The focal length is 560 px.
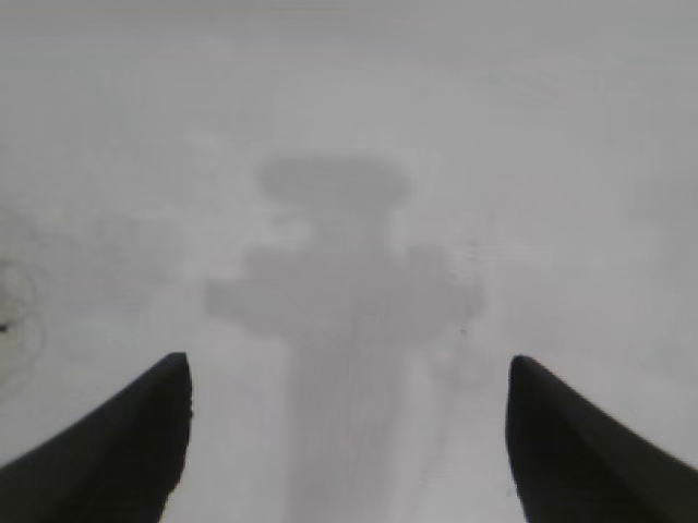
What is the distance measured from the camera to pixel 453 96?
0.352 metres

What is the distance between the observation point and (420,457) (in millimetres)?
358

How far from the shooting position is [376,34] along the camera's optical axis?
350 millimetres

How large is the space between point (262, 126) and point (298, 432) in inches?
7.67

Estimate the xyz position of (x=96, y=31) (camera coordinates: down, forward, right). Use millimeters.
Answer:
(-135, 348, -158)

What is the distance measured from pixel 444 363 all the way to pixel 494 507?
3.83 inches

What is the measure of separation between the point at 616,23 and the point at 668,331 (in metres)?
0.197

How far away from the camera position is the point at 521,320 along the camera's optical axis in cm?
35.7

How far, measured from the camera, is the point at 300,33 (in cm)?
35.0

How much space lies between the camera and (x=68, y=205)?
1.154 ft

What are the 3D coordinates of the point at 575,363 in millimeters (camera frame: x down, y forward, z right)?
(72, 358, 141)

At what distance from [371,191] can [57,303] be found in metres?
0.209

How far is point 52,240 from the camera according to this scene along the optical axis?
1.155 feet

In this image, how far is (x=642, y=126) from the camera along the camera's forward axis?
0.354m

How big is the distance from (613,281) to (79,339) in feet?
1.111

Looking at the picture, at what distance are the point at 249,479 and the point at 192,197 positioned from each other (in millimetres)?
183

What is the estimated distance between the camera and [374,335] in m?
0.356

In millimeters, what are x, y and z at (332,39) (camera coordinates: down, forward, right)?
(-131, 350, -13)
